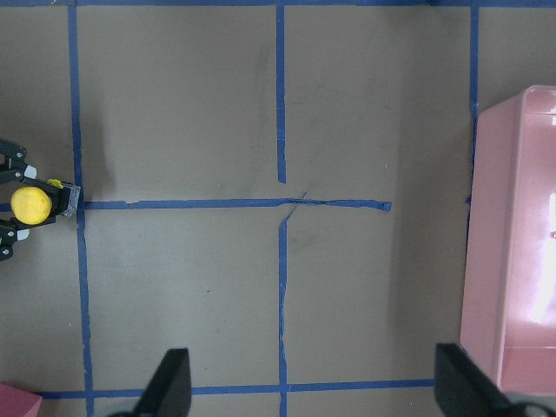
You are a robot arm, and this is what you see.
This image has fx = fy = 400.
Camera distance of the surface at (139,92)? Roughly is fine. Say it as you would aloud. nineteen inches
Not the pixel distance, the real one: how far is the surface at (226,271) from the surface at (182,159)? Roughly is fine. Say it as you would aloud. six inches
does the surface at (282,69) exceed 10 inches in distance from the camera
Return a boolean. true
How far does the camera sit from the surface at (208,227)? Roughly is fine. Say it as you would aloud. nineteen inches
